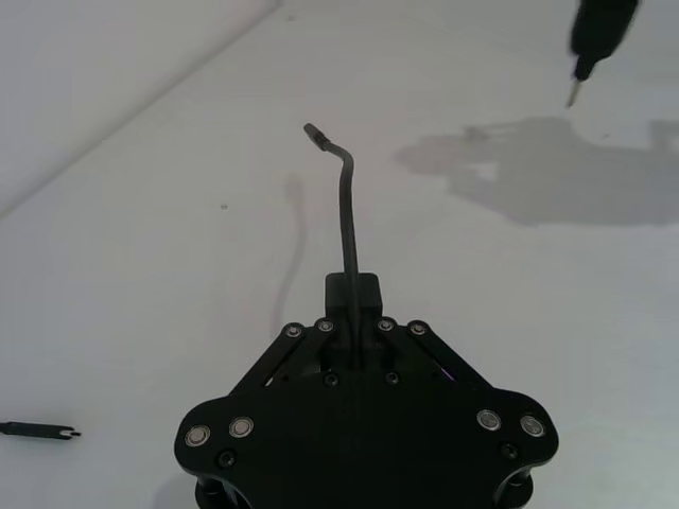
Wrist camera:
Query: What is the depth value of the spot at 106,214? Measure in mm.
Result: 323 mm
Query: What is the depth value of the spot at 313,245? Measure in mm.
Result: 273 mm
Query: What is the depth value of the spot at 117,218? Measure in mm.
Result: 318 mm
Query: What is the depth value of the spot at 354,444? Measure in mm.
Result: 94 mm
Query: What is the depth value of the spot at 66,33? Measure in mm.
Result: 336 mm
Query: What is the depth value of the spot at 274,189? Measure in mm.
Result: 306 mm
